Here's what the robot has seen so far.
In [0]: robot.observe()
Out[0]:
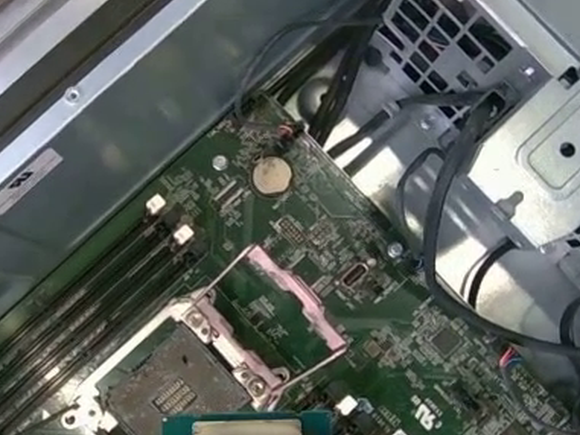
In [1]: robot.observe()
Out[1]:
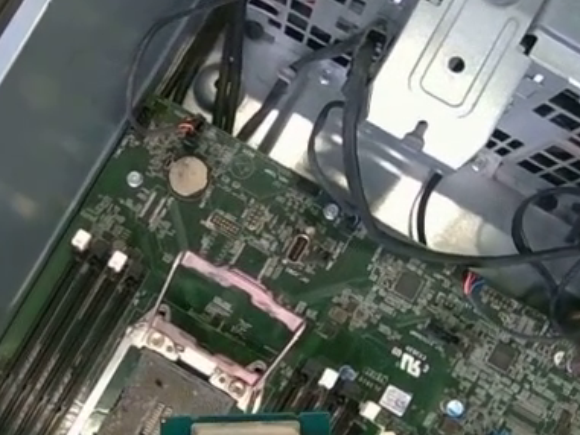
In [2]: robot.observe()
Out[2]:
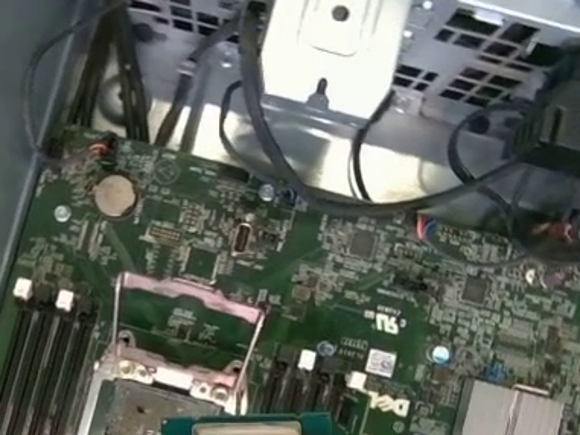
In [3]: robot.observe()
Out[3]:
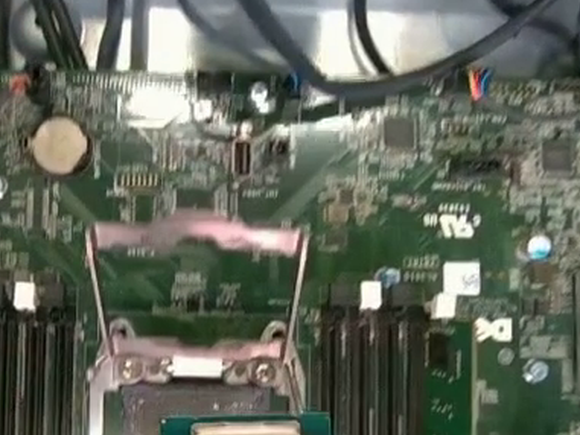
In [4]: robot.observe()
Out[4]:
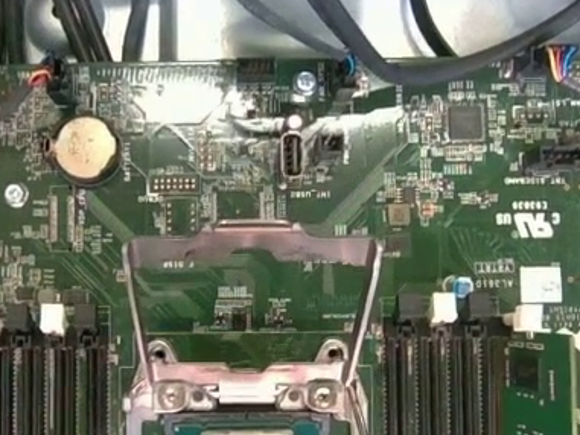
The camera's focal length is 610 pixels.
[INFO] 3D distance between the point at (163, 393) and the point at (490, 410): 101 mm
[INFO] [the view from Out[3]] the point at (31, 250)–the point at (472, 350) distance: 152 mm
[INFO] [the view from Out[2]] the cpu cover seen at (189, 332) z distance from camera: 285 mm
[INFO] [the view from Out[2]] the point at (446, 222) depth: 308 mm
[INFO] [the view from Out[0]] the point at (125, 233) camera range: 302 mm
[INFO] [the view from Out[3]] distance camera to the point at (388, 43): 248 mm
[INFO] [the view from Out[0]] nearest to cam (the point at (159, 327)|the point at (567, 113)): the point at (567, 113)
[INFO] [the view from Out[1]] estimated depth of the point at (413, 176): 334 mm
